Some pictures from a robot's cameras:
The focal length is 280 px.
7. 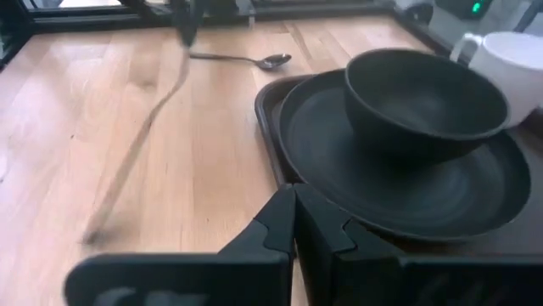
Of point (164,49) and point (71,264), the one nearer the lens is point (71,264).
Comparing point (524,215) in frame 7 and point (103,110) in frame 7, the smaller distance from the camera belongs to point (524,215) in frame 7.
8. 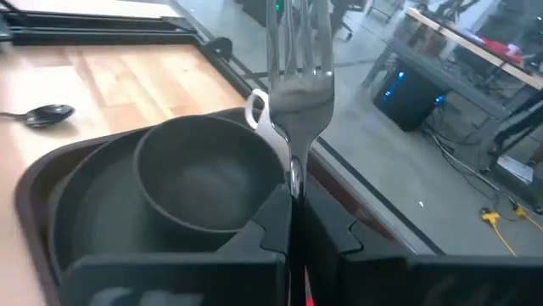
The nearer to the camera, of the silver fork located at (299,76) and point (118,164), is the silver fork located at (299,76).
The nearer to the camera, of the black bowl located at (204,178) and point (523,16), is the black bowl located at (204,178).
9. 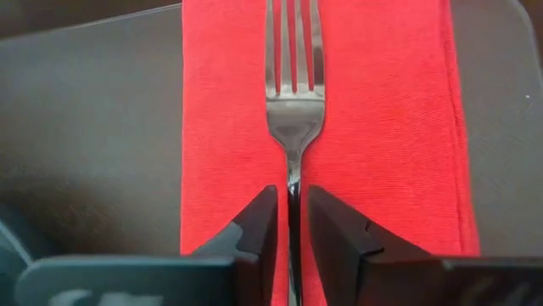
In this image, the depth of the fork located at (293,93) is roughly 11.4 centimetres.
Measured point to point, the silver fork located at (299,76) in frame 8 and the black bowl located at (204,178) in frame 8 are 24.3 centimetres apart.
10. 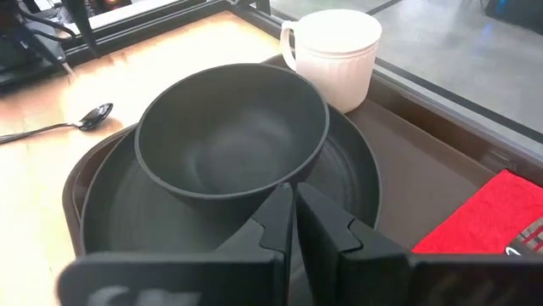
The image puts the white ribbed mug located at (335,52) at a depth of 25.5 centimetres.
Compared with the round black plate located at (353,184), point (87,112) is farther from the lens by 12.6 centimetres.
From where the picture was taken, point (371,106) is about 32.4 centimetres away.
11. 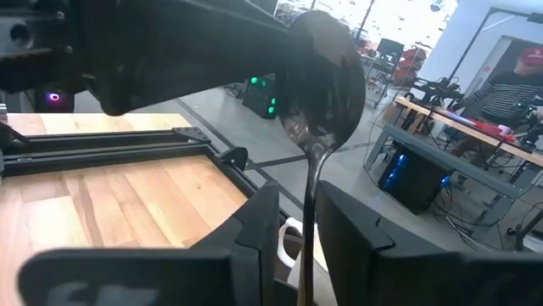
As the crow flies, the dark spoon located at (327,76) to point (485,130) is 282.8 centimetres.
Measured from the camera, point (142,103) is 11.3 centimetres away.
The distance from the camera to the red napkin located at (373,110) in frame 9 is 10.8 centimetres.
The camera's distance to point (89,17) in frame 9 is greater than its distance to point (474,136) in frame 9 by 4.6 centimetres.
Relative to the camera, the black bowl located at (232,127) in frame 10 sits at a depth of 27.4 centimetres.
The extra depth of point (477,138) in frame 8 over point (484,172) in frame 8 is 49.2 centimetres.
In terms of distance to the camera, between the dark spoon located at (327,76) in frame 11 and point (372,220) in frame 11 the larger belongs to the dark spoon located at (327,76) in frame 11.
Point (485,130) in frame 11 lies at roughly 229.8 centimetres from the camera.
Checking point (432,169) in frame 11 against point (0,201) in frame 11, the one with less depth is point (0,201) in frame 11.
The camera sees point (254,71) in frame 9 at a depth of 12.1 centimetres.
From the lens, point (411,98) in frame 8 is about 251.5 centimetres away.
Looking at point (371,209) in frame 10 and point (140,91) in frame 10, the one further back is point (140,91) in frame 10.
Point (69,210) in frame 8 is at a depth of 24.7 centimetres.
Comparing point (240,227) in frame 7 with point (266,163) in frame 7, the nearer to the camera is point (240,227) in frame 7.
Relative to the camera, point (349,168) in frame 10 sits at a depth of 25.2 centimetres.
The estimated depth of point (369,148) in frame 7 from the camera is 27.0 centimetres.
